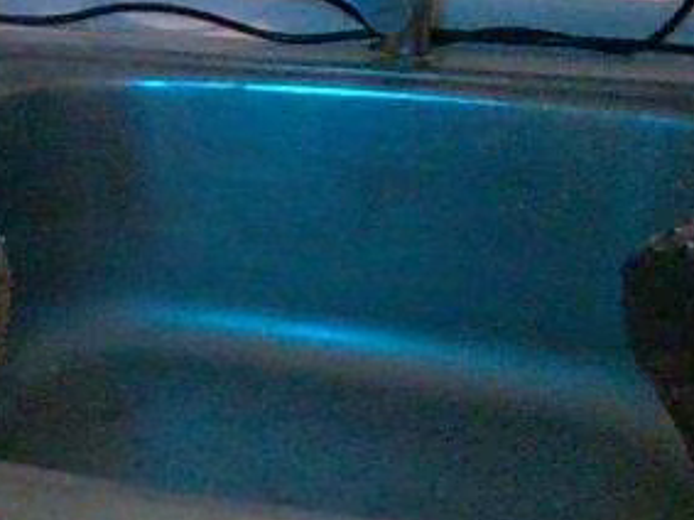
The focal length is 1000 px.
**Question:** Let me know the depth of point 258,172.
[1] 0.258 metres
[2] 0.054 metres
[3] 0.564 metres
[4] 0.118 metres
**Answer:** [3]

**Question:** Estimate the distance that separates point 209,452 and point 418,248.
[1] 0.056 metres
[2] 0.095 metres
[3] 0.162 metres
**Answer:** [3]

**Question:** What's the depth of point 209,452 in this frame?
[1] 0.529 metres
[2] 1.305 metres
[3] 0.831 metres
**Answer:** [1]

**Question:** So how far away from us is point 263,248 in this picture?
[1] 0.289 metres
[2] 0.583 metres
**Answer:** [2]

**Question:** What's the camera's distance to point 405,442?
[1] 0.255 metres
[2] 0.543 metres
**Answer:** [2]

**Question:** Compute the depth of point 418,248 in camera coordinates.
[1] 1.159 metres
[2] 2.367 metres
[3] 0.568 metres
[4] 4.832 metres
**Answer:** [3]

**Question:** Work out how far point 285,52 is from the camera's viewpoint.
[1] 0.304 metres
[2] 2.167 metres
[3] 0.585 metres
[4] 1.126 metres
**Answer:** [3]

